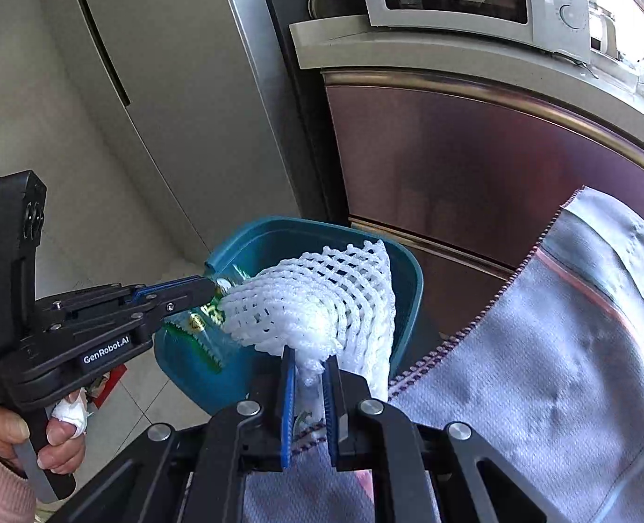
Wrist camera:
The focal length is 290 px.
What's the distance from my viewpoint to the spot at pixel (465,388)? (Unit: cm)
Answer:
~10.3 cm
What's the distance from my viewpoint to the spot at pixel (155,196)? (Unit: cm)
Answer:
~94.9 cm
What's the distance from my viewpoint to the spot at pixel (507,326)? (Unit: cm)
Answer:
~11.5 cm
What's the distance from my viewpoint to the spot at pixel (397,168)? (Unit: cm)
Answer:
~45.6 cm
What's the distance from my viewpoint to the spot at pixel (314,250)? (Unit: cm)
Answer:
~28.1 cm
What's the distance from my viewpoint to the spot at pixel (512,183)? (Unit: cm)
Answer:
~34.1 cm
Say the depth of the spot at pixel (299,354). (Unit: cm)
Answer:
~11.7 cm
